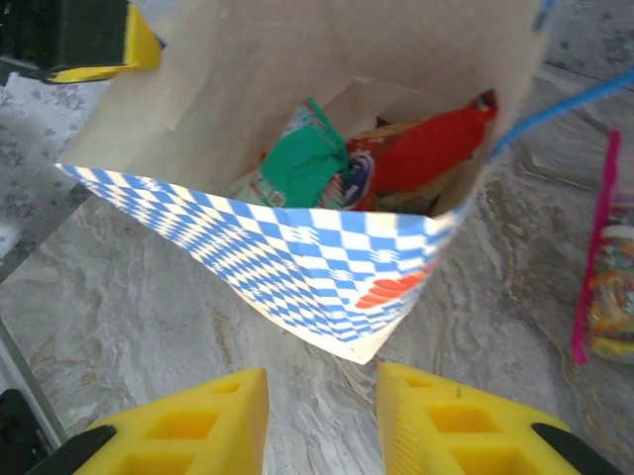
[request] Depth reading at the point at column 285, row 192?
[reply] 0.308 m
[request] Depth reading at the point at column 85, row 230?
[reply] 0.567 m
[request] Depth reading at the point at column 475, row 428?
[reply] 0.071 m
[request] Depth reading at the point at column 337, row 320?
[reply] 0.258 m
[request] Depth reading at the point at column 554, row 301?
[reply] 0.370 m
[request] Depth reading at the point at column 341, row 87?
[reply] 0.445 m
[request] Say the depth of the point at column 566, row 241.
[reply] 0.390 m
